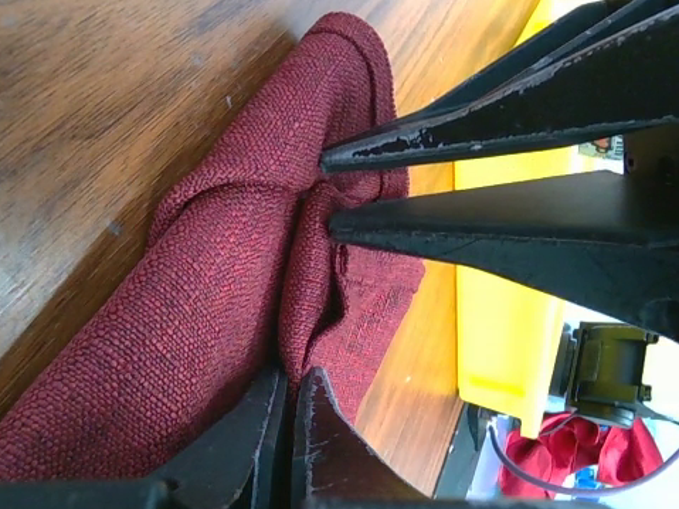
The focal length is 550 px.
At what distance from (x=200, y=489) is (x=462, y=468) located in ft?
1.502

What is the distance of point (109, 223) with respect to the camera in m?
0.100

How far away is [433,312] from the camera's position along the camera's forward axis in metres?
0.322

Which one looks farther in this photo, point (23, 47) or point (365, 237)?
point (365, 237)

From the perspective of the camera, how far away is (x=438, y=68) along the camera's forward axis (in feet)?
0.866

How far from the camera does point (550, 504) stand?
1.28 inches

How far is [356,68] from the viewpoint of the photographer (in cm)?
13.8

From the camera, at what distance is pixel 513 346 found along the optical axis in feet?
1.184

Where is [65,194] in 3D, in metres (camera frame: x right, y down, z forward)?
(-0.045, -0.010, 0.091)

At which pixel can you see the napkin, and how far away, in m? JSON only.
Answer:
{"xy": [217, 278], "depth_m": 0.106}

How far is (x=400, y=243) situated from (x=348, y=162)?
0.073 ft

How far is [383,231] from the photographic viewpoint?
12.8cm

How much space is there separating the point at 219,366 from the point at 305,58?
0.073 m

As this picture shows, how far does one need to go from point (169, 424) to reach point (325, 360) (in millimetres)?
56

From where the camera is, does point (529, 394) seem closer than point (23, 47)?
No

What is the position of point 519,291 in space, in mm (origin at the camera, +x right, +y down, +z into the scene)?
(108, 22, 333)

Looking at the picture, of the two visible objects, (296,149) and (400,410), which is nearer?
(296,149)

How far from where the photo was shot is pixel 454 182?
1.048 ft
